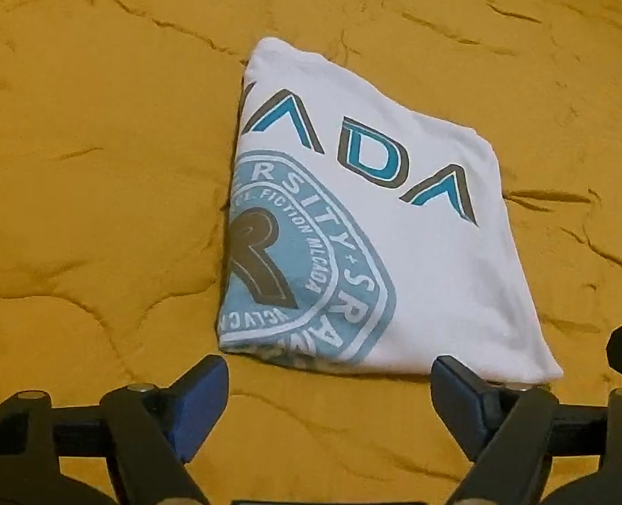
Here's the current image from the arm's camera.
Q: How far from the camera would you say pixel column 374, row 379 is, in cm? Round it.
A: I'd say 30 cm.
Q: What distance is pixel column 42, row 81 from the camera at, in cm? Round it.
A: The depth is 34 cm.
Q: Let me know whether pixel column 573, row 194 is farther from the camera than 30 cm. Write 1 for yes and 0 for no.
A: 1
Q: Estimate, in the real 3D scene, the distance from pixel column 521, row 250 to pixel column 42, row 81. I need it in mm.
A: Looks like 436 mm.
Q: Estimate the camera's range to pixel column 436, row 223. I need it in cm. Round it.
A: Around 39 cm.
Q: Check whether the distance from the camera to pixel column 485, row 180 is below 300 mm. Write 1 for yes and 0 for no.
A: 0
